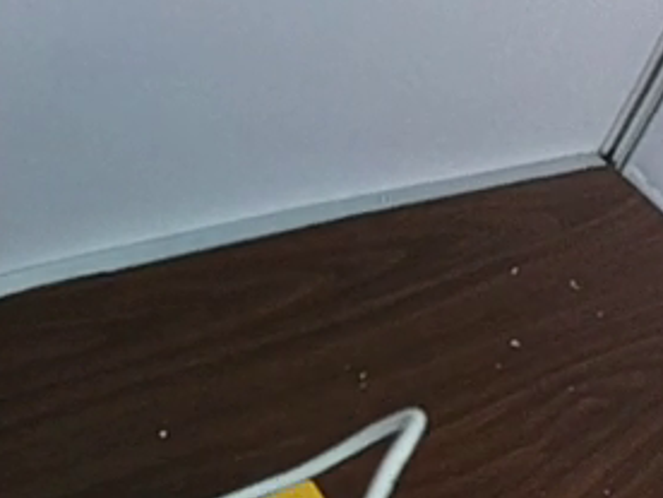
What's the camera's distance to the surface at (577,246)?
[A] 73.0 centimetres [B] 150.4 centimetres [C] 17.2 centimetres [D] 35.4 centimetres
A

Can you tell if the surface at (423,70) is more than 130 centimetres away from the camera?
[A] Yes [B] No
B

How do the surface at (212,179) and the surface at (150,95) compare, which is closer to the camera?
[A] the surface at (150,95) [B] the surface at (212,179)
A

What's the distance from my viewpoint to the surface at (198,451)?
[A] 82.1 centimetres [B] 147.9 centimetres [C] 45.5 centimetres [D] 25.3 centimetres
C

